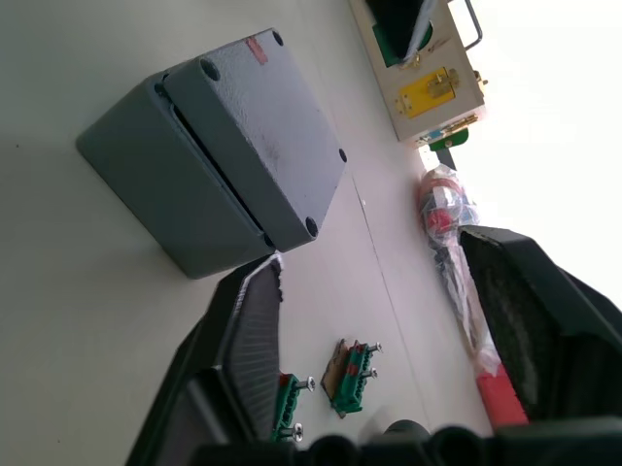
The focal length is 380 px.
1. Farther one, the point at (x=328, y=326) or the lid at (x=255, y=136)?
the point at (x=328, y=326)
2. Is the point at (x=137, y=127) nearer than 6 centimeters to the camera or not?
no
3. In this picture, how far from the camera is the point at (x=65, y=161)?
11.1 centimeters
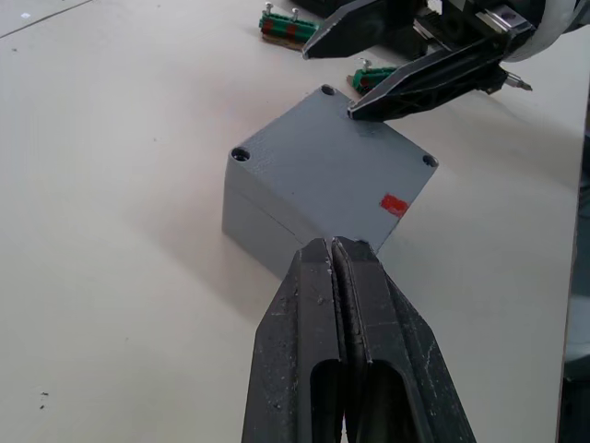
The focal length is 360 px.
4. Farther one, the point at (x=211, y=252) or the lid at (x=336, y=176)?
the point at (x=211, y=252)
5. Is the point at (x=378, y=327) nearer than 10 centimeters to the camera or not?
yes
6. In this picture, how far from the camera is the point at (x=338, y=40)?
19.1 centimeters
